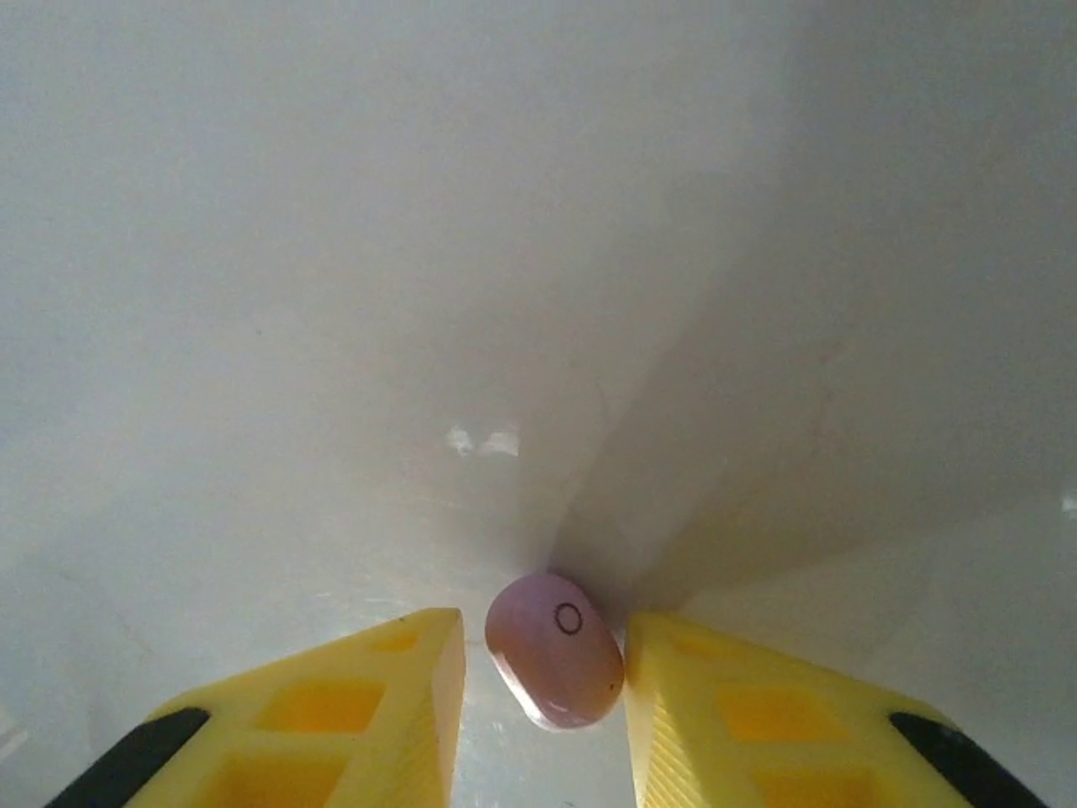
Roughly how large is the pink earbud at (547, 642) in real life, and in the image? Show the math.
Real size ≈ 2.1 cm
Endpoints: (510, 586), (598, 718)
Apparent size = sqrt((598 - 510)^2 + (718 - 586)^2) = 159 px
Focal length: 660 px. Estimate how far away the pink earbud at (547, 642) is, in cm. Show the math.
Depth = focal length * real size / apparent size = 660 * 2.1 / 159 = 8.7 cm
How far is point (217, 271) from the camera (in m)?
0.094
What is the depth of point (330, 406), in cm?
9.8
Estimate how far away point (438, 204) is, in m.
0.074
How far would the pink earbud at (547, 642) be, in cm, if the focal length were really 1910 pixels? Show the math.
Depth = focal length * real size / apparent size = 1910 * 2.1 / 159 = 25.2 cm
